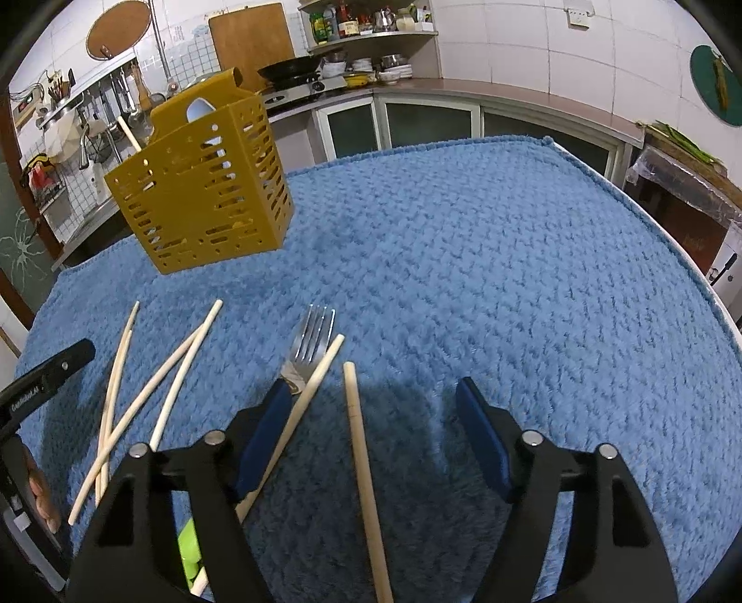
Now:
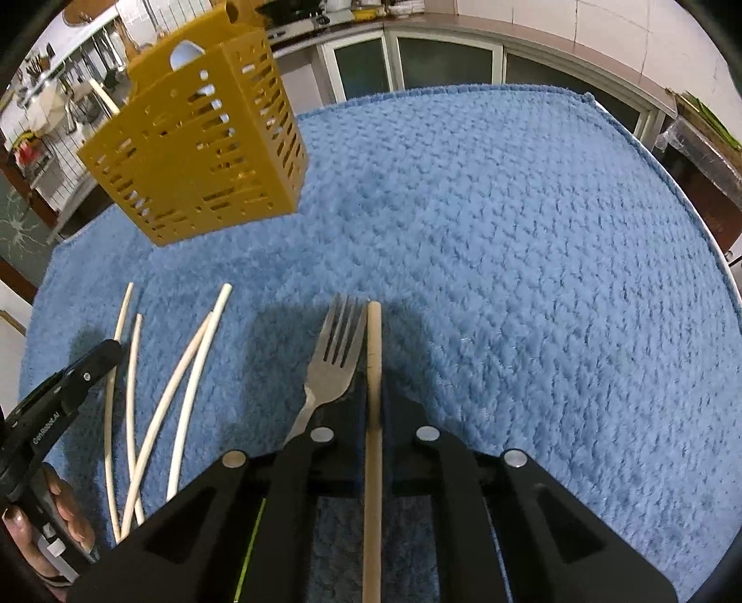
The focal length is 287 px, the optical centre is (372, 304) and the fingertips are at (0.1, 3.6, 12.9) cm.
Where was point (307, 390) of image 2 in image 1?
[278, 378]
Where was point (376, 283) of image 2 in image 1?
[339, 297]
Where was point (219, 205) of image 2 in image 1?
[218, 239]
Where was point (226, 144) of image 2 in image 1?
[227, 186]
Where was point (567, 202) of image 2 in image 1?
[514, 227]
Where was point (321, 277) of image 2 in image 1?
[295, 294]
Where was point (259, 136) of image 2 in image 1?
[254, 182]
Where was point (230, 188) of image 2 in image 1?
[228, 224]
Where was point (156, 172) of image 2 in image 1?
[169, 204]
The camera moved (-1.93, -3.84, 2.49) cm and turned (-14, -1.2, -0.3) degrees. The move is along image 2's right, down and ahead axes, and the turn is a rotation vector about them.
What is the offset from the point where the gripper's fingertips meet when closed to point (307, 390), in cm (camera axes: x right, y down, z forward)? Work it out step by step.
Match in image 1: (278, 378)
Lens distortion: small
Corrected for the turn = (278, 378) rotated by (14, 1.2, 0.3) degrees = (287, 306)
Parallax in y = 306 − 390 = -84 px
Pixels from centre = 306 − 304 = 2 px
Depth = (focal length × move down − pixels from centre × move ahead) ÷ parallax = (287 × (-3.84) − 2 × 2.49) ÷ (-84) = (-1102.08 − 4.98) ÷ (-84) = -1107.06 ÷ (-84) = 13.2 cm
Right of the camera ≈ -3.1 cm
Down from the camera ≈ 4.1 cm
From the fingertips = (right, down, depth) − fingertips = (-3.1, 4.1, 13.2) − (0.1, 3.6, 12.9) = (-3.2, 0.5, 0.3) cm
Would the fingertips close on that exact spot? maybe
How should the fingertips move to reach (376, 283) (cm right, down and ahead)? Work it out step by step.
Match in image 1: (339, 297)
Lens distortion: small
Corrected for the turn = (339, 297) rotated by (14, 1.2, 0.3) degrees = (344, 225)
Parallax in y = 225 − 283 = -58 px
Pixels from centre = 225 − 304 = -79 px
Depth = (focal length × move down − pixels from centre × move ahead) ÷ parallax = (287 × (-3.84) − (-79) × 2.49) ÷ (-58) = (-1102.08 − (-196.71)) ÷ (-58) = -905.37 ÷ (-58) = 15.6 cm
Right of the camera = (x − centre x) × depth ÷ focal length = (376 − 372) × 15.6 ÷ 287 = 0.2 cm
Down from the camera = (y − centre y) × depth ÷ focal length = (283 − 304) × 15.6 ÷ 287 = -1.1 cm
From the fingertips = (right, down, depth) − fingertips = (0.2, -1.1, 15.6) − (0.1, 3.6, 12.9) = (0.1, -4.7, 2.7) cm
Would the fingertips close on that exact spot? no
